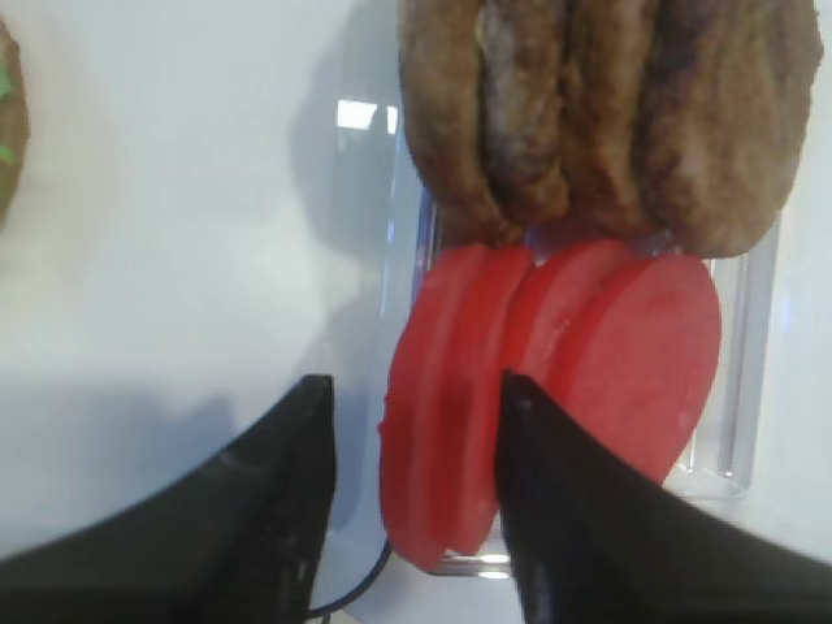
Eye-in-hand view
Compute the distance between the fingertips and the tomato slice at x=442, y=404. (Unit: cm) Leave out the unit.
1.4
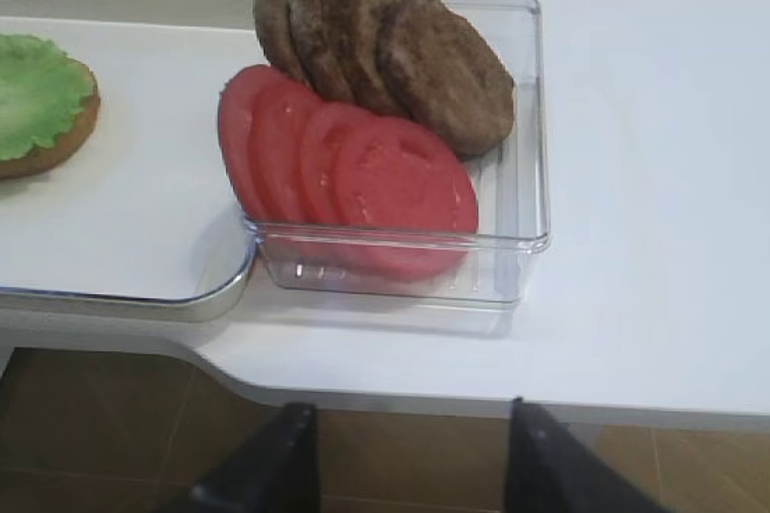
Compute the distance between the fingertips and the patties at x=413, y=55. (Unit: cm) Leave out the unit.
27.7
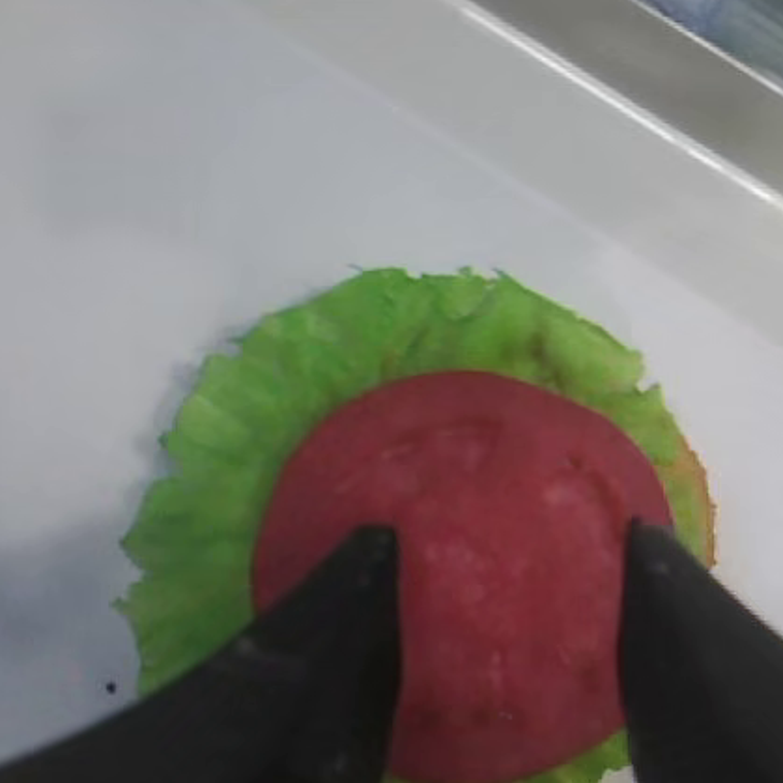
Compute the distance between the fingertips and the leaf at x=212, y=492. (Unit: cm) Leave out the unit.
8.6
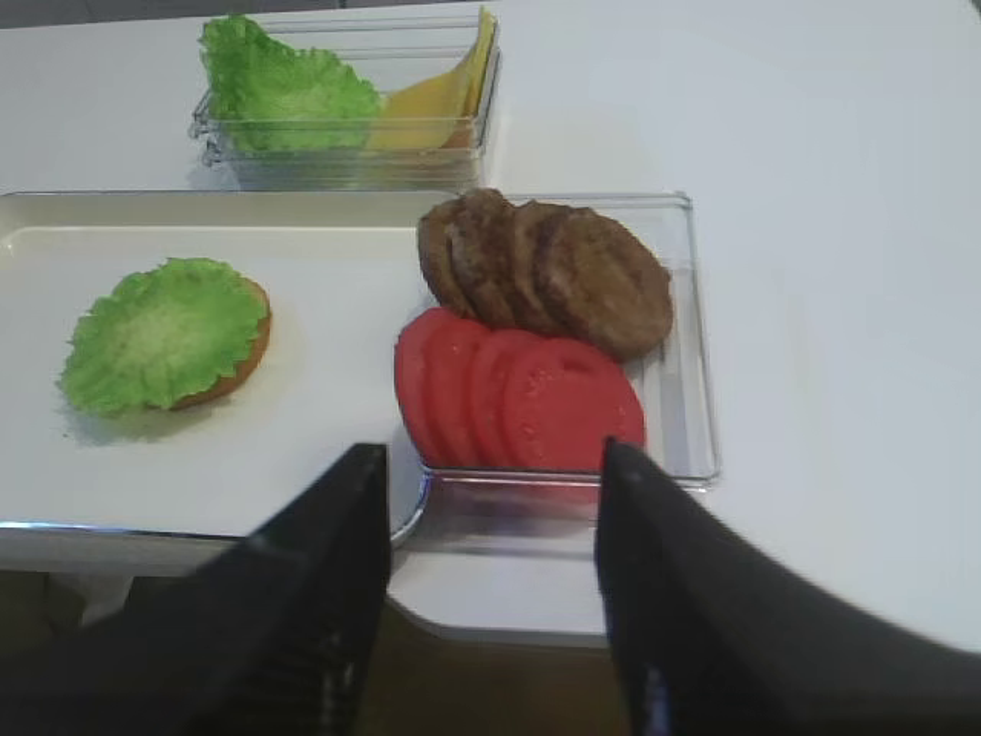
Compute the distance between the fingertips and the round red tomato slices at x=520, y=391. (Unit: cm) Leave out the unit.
23.6
